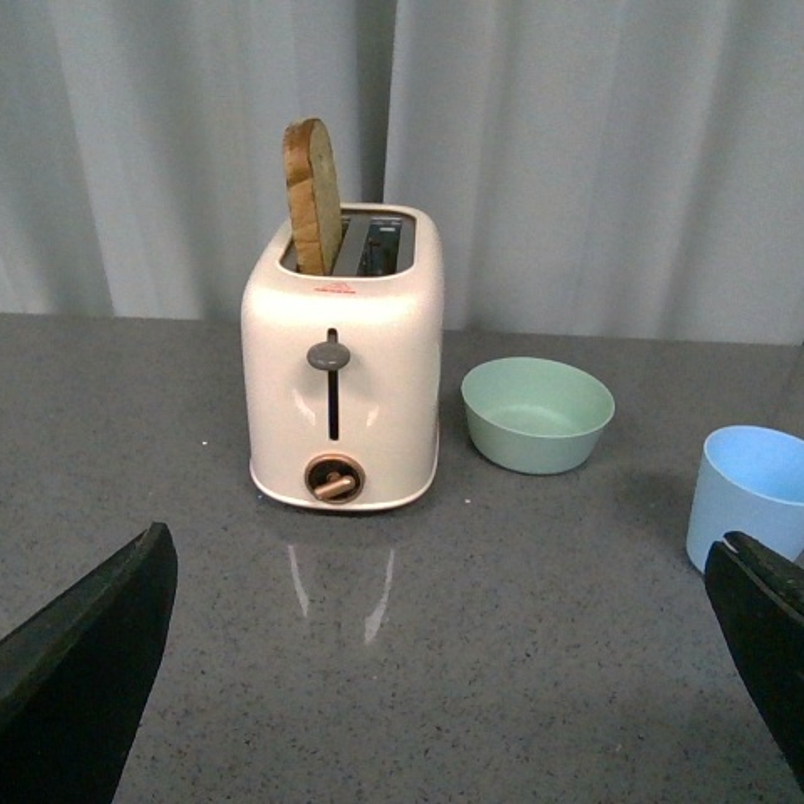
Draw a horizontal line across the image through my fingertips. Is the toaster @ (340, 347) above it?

yes

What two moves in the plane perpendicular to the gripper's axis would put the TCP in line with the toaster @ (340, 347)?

left: 0.028 m; down: 0.088 m

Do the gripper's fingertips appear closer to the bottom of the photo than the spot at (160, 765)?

no

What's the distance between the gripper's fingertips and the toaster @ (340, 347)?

about 0.283 m

